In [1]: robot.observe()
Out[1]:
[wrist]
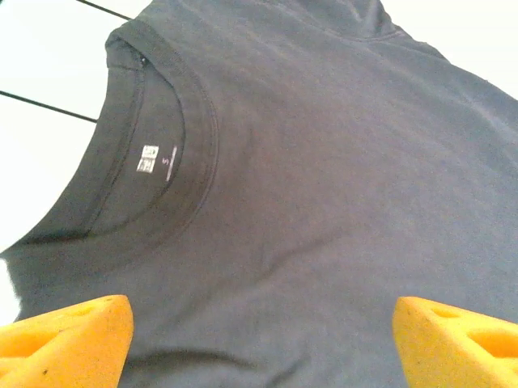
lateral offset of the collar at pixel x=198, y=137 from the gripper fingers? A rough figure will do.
It's 47 mm left.
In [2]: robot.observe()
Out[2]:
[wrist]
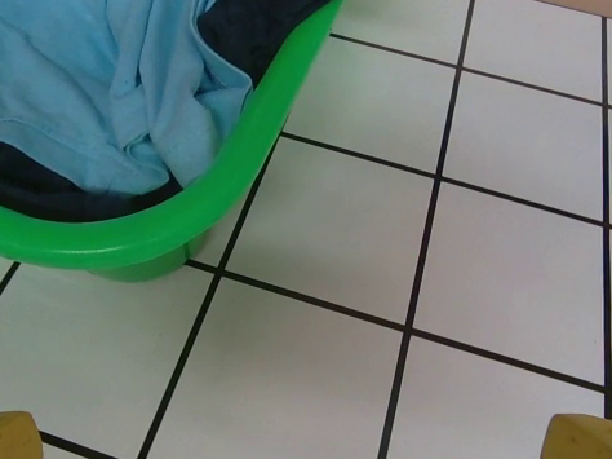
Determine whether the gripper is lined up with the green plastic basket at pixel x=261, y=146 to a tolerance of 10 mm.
Nope.
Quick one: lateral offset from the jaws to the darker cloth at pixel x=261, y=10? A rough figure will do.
My estimate is 12 mm left.
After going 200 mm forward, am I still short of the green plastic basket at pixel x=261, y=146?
Nope.
